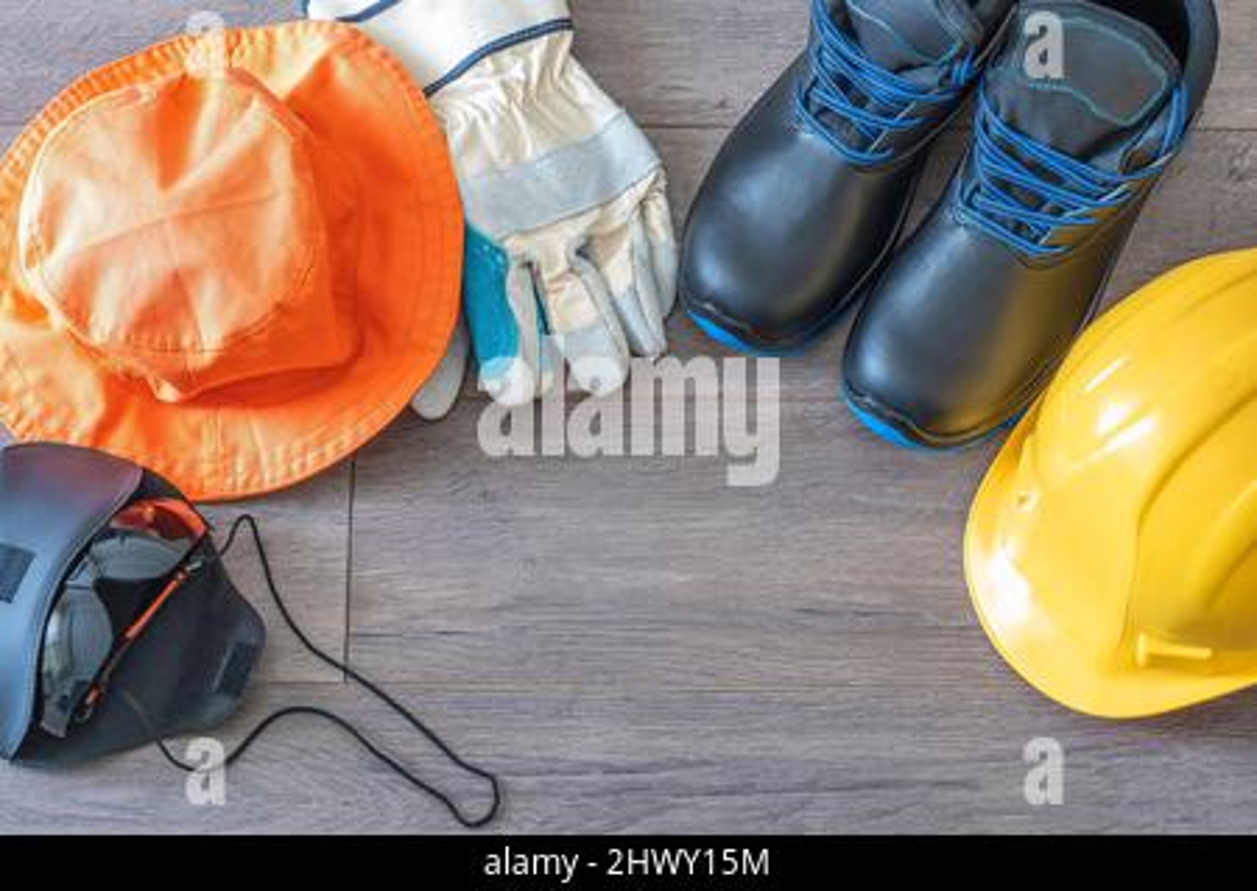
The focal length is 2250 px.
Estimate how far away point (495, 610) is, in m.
1.34
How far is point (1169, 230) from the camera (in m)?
1.35
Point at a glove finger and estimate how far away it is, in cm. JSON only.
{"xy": [504, 325], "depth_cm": 132.2}
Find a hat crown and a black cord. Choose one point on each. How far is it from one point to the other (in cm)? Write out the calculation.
Hat crown: at (188, 236), depth ≈ 123.9 cm
Black cord: at (333, 716), depth ≈ 132.0 cm
Gap across the image ≈ 28.4 cm
Depth gap = 132.0 - 123.9 = 8.1 cm
Straight-line distance = √(gap across the image² + depth gap²) = √(28.4² + 8.1²) = 29.5 cm
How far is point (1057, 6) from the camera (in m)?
1.21
